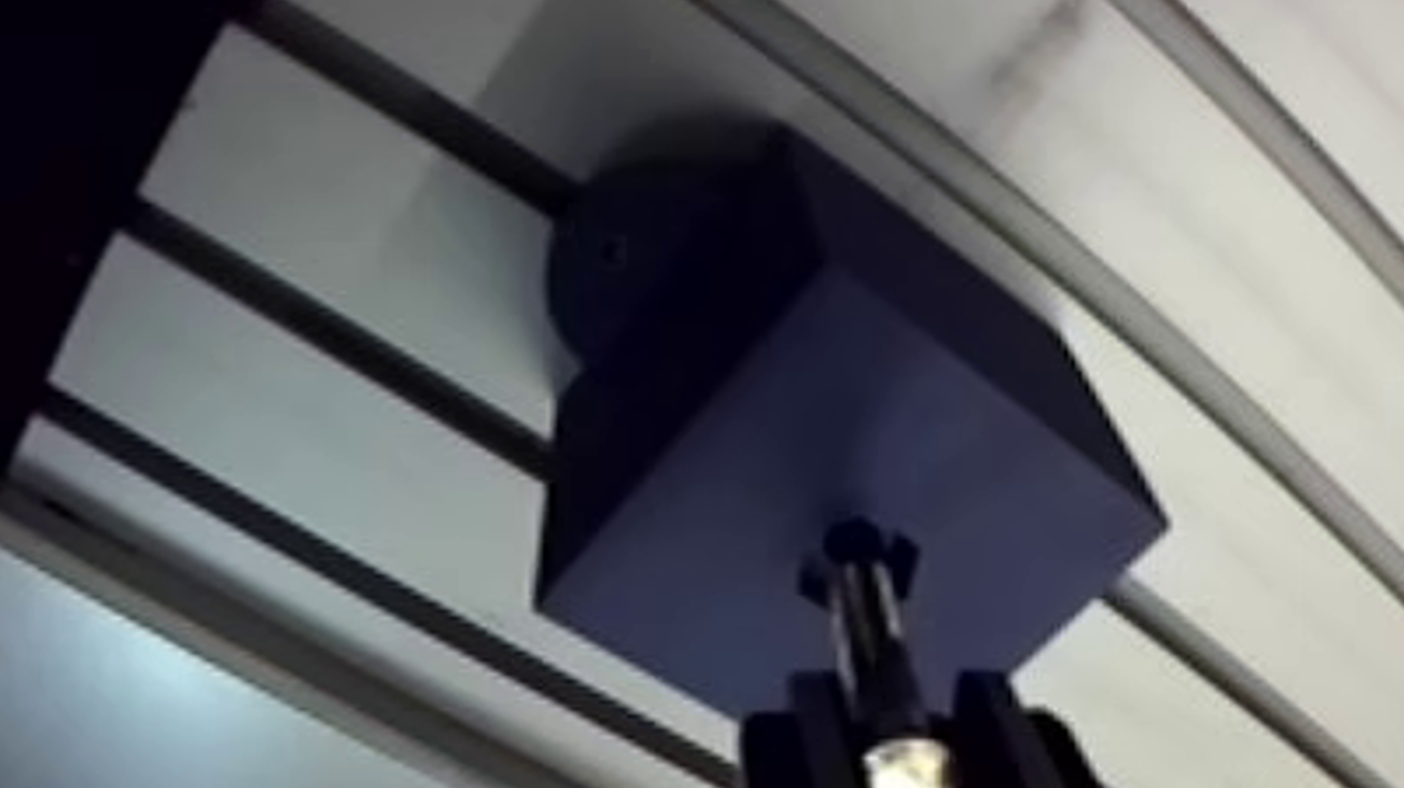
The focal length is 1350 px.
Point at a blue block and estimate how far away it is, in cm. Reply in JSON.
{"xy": [821, 383], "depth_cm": 19.2}
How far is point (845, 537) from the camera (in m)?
0.206
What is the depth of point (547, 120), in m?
0.237
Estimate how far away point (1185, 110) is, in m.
0.234
